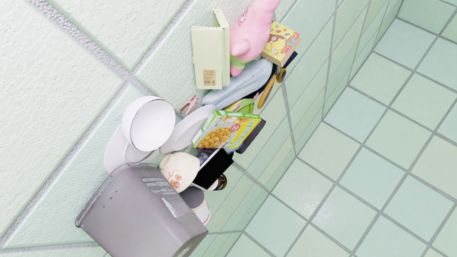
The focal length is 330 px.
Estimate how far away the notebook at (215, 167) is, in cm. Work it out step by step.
Edge pixels: (223, 148), (203, 190)
True size ≈ 15.4 cm
Size in pixels = √((223 − 203)² + (190 − 148)²) = 47 px
Distance = focal length × true size ÷ size in pixels = 330 × 15.4 ÷ 47 = 108.1 cm
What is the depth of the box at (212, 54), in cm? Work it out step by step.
Edge pixels: (213, 9), (213, 89)
True size ≈ 18.7 cm
Size in pixels = 89 − 9 = 80 px
Distance = focal length × true size ÷ size in pixels = 330 × 18.7 ÷ 80 = 77.1 cm
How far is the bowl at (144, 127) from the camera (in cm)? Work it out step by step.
Edge pixels: (148, 95), (148, 151)
True size ≈ 11.5 cm
Size in pixels = 151 − 95 = 56 px
Distance = focal length × true size ÷ size in pixels = 330 × 11.5 ÷ 56 = 67.8 cm
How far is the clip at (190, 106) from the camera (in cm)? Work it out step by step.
Edge pixels: (195, 95), (181, 113)
True size ≈ 6.0 cm
Size in pixels = √((195 − 181)² + (113 − 95)²) = 23 px
Distance = focal length × true size ÷ size in pixels = 330 × 6.0 ÷ 23 = 86.1 cm
